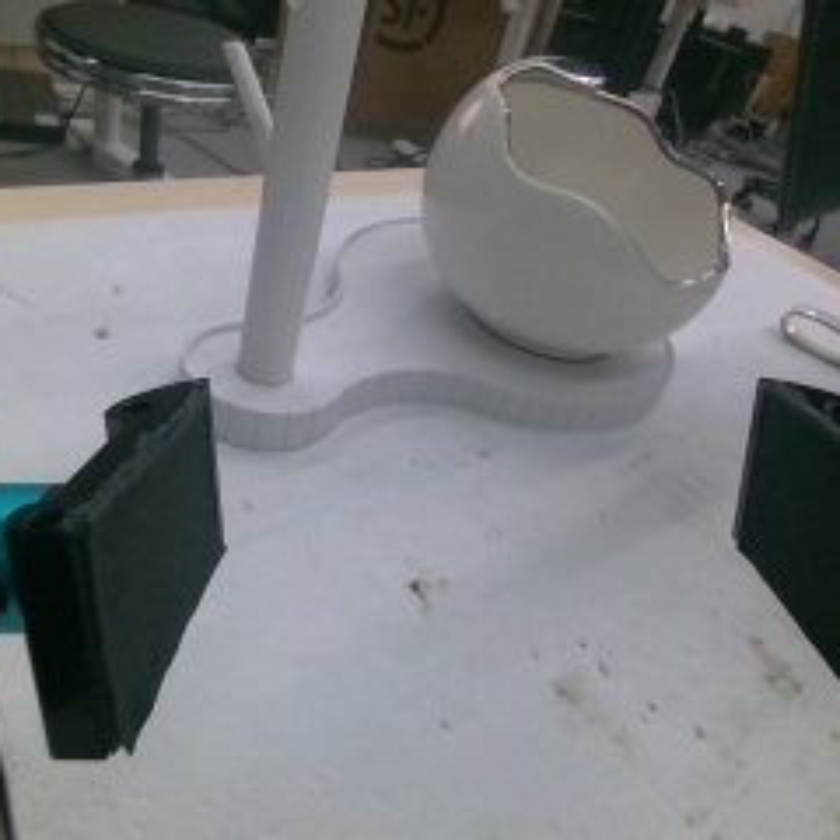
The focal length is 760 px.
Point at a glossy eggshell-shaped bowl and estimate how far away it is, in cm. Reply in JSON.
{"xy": [575, 222], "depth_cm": 26.8}
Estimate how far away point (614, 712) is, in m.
0.208
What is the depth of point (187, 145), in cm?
213.7
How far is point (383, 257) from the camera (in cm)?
37.3
